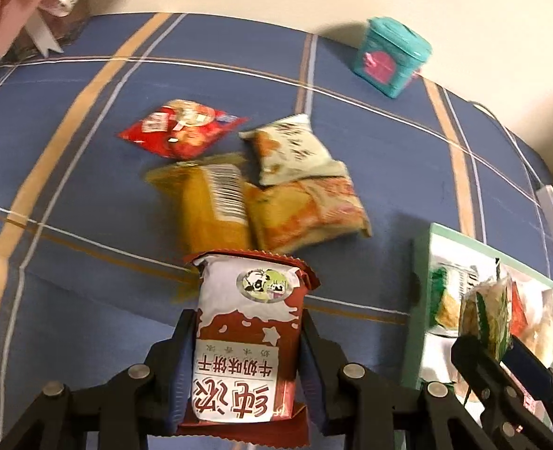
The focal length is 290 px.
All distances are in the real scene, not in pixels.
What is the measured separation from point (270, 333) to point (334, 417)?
41 millimetres

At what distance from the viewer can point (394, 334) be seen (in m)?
0.207

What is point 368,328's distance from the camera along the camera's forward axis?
20.5 centimetres

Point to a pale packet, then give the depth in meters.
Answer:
(291, 151), 0.223 meters

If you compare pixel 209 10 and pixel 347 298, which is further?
pixel 209 10

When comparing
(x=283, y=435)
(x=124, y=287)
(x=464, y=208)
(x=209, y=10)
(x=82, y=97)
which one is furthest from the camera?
(x=209, y=10)

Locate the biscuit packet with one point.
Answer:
(249, 344)

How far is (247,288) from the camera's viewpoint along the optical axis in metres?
0.102

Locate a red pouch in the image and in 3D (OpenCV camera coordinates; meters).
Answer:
(183, 128), at (-0.068, -0.074, 0.200)

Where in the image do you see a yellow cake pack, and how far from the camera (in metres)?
(211, 208), 0.166 metres

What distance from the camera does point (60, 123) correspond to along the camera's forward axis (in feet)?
0.728

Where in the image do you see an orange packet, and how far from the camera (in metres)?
[305,212], 0.188 metres

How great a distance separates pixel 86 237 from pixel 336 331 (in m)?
0.203

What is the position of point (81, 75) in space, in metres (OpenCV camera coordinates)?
(-0.227, -0.188, 0.255)

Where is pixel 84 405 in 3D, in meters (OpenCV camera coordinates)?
(-0.053, 0.050, 0.056)

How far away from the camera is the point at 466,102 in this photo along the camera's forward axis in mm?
406

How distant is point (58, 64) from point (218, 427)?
0.436 m

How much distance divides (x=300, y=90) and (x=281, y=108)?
4.2 centimetres

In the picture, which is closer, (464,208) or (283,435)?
(283,435)

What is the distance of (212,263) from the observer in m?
0.106

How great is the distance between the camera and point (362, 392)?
6.7cm

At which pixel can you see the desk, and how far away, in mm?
(56, 297), 162 mm

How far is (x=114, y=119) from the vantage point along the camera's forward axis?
0.772 ft
